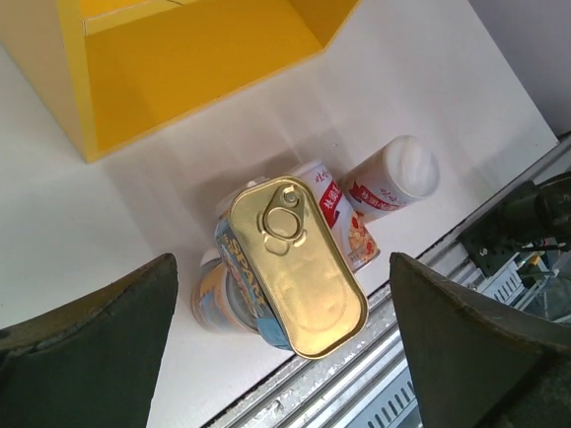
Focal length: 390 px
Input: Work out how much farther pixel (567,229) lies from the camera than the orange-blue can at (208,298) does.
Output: 0.146 metres
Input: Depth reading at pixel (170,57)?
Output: 0.431 metres
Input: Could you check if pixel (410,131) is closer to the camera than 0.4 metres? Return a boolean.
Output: false
